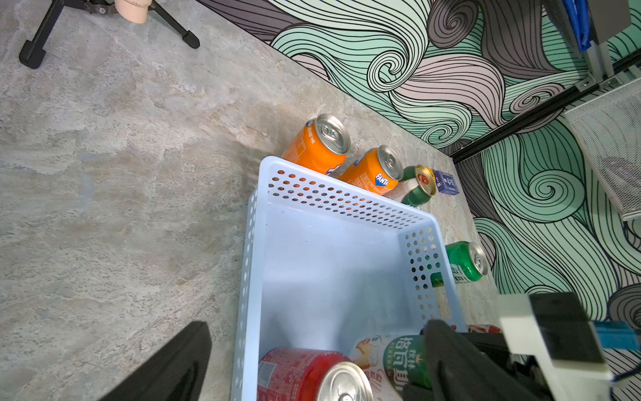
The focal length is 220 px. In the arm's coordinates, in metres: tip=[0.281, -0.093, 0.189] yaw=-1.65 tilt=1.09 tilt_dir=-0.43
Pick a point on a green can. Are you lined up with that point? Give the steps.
Green can: at (415, 189)
Going straight down, the gripper lands at: (242, 335)
Error right in the picture ~ 0.240 m
Error up in the picture ~ 0.192 m
Picture right, in the arm's axes = (cos(yaw), sin(yaw)) = (cos(-1.65), sin(-1.65)) = (-0.079, -0.997)
Picture up, in the arm's axes = (-sin(yaw), cos(yaw)) = (0.997, -0.079)
Move = error right * picture right + error up * picture up = 0.240 * (-0.079, -0.997) + 0.192 * (0.997, -0.079) = (0.172, -0.254) m
Target = tip + move = (0.281, -0.093) + (0.172, -0.254) = (0.453, -0.347) m
Distance to move = sqrt(0.172**2 + (-0.254)**2) = 0.307 m
Lined up (within 0.02 m)? 0.307 >= 0.02, so no
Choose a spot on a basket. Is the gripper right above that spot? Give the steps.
Basket: at (341, 248)
Going straight down, the gripper lands at: (242, 335)
Error right in the picture ~ 0.164 m
Error up in the picture ~ 0.115 m
Picture right, in the arm's axes = (cos(yaw), sin(yaw)) = (cos(-1.65), sin(-1.65)) = (-0.079, -0.997)
Picture up, in the arm's axes = (-sin(yaw), cos(yaw)) = (0.997, -0.079)
Move = error right * picture right + error up * picture up = 0.164 * (-0.079, -0.997) + 0.115 * (0.997, -0.079) = (0.102, -0.173) m
Target = tip + move = (0.281, -0.093) + (0.102, -0.173) = (0.383, -0.266) m
Distance to move = sqrt(0.102**2 + (-0.173)**2) = 0.201 m
Lined up (within 0.02 m)? 0.201 >= 0.02, so no
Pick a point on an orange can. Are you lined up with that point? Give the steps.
Orange can: at (319, 148)
Going straight down, the gripper lands at: (242, 335)
Error right in the picture ~ 0.053 m
Error up in the picture ~ 0.179 m
Picture right, in the arm's axes = (cos(yaw), sin(yaw)) = (cos(-1.65), sin(-1.65)) = (-0.079, -0.997)
Picture up, in the arm's axes = (-sin(yaw), cos(yaw)) = (0.997, -0.079)
Move = error right * picture right + error up * picture up = 0.053 * (-0.079, -0.997) + 0.179 * (0.997, -0.079) = (0.174, -0.067) m
Target = tip + move = (0.281, -0.093) + (0.174, -0.067) = (0.455, -0.160) m
Distance to move = sqrt(0.174**2 + (-0.067)**2) = 0.186 m
Lined up (within 0.02 m)? 0.186 >= 0.02, so no
